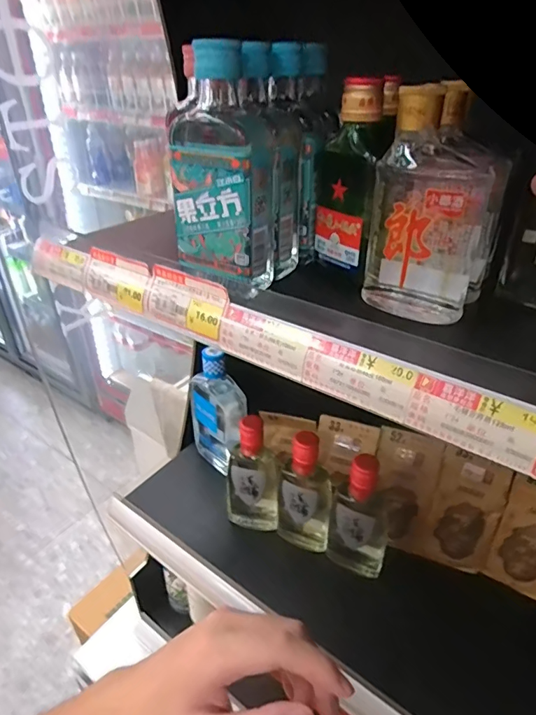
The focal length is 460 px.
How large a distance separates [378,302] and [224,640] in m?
0.233

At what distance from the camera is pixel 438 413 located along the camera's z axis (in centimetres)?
23.0

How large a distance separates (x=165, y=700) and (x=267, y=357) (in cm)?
21.5

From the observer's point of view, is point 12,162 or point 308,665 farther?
point 12,162

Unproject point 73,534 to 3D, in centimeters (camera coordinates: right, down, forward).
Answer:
(-83.8, 76.2, 200.2)

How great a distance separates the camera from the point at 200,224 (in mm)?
312

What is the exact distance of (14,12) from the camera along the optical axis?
178.3 cm

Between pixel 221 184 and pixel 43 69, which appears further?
pixel 43 69

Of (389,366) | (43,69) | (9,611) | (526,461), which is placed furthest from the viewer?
(43,69)

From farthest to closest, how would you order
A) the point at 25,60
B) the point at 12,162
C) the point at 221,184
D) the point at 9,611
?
the point at 12,162 > the point at 25,60 > the point at 9,611 > the point at 221,184

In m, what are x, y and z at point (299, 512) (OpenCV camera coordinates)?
(0.035, 0.175, 0.524)

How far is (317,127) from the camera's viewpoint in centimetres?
33.8

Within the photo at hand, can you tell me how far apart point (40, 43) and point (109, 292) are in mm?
1910

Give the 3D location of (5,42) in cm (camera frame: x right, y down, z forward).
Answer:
(-113.6, -136.7, 201.3)

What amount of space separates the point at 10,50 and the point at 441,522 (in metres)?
2.551

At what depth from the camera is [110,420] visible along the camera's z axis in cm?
278.2

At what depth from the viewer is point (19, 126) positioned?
2.250 meters

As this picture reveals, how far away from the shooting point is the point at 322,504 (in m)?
0.525

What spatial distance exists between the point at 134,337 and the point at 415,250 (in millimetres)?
2240

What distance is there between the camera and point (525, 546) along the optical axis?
0.464 meters

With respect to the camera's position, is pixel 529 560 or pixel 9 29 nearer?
pixel 529 560

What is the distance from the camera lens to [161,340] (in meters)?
2.345

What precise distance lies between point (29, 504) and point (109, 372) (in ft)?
2.466
